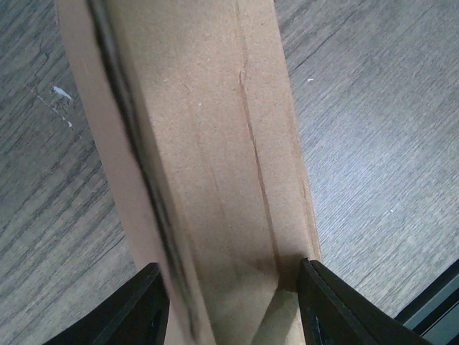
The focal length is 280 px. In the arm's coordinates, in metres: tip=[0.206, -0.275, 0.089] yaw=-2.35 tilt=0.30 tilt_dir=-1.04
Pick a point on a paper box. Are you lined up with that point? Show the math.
Paper box: at (215, 143)
Spot straight below the gripper: (234, 277)
Gap right in the image ≈ -0.005 m
Gap up in the image ≈ 0.045 m
Image right, in the arm's axes = (cos(yaw), sin(yaw)) = (cos(-2.35), sin(-2.35)) = (-0.703, -0.711)
Image up, in the arm's axes = (-sin(yaw), cos(yaw)) = (0.711, -0.703)
Move = gap right · image right + gap up · image up = -0.005 · (-0.703, -0.711) + 0.045 · (0.711, -0.703) = (0.036, -0.028) m
New position = tip + move = (0.206, -0.275) + (0.036, -0.028) = (0.242, -0.303) m
Distance to move = √(0.036² + (-0.028)²) = 0.046 m
Lined up (within 0.02 m)? 0.046 ≥ 0.02, so no
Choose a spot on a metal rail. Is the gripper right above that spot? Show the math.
Metal rail: at (437, 308)
Spot straight below the gripper: (234, 277)
Gap right in the image ≈ 0.154 m
Gap up in the image ≈ -0.078 m
Image right, in the arm's axes = (cos(yaw), sin(yaw)) = (cos(-2.35), sin(-2.35)) = (-0.703, -0.711)
Image up, in the arm's axes = (-sin(yaw), cos(yaw)) = (0.711, -0.703)
Move = gap right · image right + gap up · image up = 0.154 · (-0.703, -0.711) + (-0.078) · (0.711, -0.703) = (-0.164, -0.055) m
New position = tip + move = (0.206, -0.275) + (-0.164, -0.055) = (0.042, -0.330) m
Distance to move = √((-0.164)² + (-0.055)²) = 0.173 m
Lined up (within 0.02 m)? 0.173 ≥ 0.02, so no
